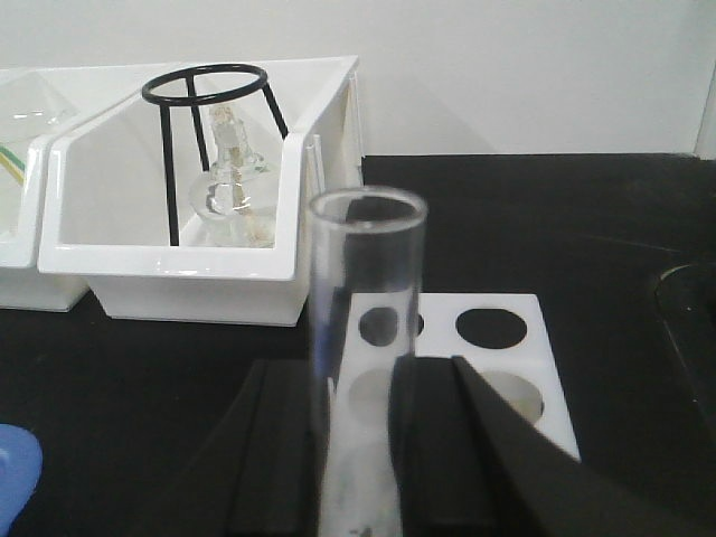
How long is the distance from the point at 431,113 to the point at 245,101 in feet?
0.589

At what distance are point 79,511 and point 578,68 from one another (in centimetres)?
48.1

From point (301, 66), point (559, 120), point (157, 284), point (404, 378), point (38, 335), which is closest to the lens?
point (404, 378)

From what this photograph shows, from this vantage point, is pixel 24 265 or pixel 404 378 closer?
pixel 404 378

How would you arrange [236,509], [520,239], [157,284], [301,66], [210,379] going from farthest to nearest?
[301,66] → [520,239] → [157,284] → [210,379] → [236,509]

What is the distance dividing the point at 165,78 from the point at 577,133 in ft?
1.184

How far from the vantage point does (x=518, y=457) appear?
77 millimetres

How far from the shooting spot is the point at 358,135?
1.586 ft

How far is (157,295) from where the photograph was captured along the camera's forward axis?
342mm

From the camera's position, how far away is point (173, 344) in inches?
13.34

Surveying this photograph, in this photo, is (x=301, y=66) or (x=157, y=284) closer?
(x=157, y=284)

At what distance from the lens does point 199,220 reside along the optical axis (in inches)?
17.82

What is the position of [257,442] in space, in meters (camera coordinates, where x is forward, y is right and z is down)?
(0.085, -0.015, 0.029)

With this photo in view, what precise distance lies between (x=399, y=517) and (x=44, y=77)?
0.551 metres

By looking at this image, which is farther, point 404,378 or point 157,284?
point 157,284

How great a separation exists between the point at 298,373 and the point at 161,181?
1.187 feet

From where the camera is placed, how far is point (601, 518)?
0.204 ft

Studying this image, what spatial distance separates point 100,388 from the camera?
312mm

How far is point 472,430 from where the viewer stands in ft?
0.295

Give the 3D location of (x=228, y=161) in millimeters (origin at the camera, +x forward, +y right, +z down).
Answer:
(392, -91, -65)

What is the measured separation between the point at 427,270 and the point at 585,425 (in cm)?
15.0

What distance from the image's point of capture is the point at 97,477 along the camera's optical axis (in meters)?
0.262

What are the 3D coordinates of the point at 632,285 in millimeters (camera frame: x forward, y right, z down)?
(352, 174, 20)
